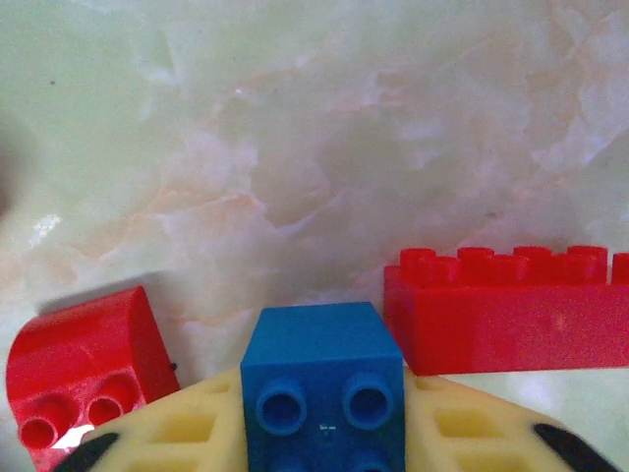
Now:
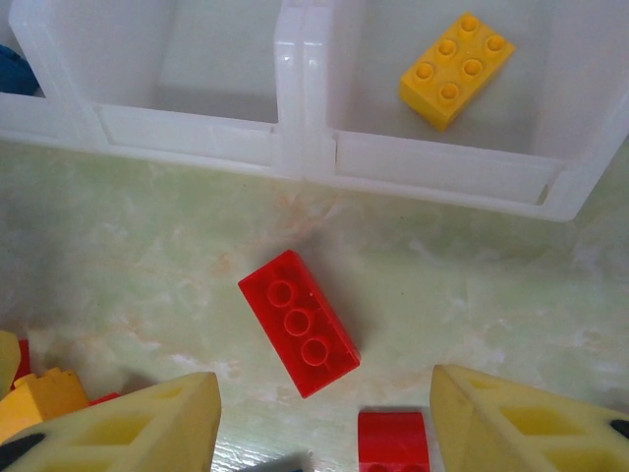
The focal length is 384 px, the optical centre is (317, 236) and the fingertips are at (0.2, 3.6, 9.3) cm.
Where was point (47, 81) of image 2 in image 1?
out of view
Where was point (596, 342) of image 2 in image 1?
[397, 91]
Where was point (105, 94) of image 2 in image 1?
out of view
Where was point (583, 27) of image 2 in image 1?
out of view
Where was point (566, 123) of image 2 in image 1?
out of view
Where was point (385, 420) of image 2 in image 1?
[61, 320]
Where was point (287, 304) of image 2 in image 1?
out of view
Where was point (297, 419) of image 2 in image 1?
out of view
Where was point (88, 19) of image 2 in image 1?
out of view
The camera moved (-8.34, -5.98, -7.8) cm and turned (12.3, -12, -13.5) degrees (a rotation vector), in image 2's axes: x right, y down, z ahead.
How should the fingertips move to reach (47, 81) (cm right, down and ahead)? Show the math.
In image 1: out of view, so can't triangulate
Estimated depth: about 18.1 cm
Right of the camera: about -12.9 cm
Down from the camera: about -7.4 cm
Offset = (right, down, depth) - fingertips = (-12.9, -7.4, 18.1) - (0.2, 3.6, 9.3) = (-13.1, -11.0, 8.8) cm
Between the fingers? no
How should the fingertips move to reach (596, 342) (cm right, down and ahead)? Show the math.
In image 1: (397, 91)
Lens distortion: small
With the camera's turn undone = (397, 91) rotated by (-12.3, 12, 13.5) degrees = (503, 204)
Shift in y = 204 - 342 = -138 px
Pixels from centre = 204 - 236 = -32 px
Depth = (focal length * move down - pixels from centre * move ahead) / shift = (384 * (-5.98) - (-32) * (-7.8)) / (-138) = (-2296.32 - 249.6) / (-138) = -2545.92 / (-138) = 18.4 cm
Right of the camera: about 13.5 cm
Down from the camera: about 5.2 cm
Offset = (right, down, depth) - fingertips = (13.5, 5.2, 18.4) - (0.2, 3.6, 9.3) = (13.3, 1.6, 9.1) cm
Between the fingers? no
